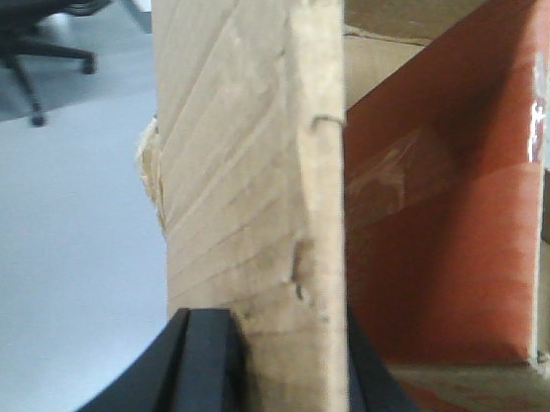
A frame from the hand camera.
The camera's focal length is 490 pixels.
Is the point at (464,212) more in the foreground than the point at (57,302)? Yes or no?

yes

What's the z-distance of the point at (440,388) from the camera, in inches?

roughly 7.1 in

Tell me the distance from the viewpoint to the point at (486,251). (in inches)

roughly 6.4 in

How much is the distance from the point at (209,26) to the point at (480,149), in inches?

roughly 4.3 in

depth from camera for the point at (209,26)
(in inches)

roughly 5.2 in

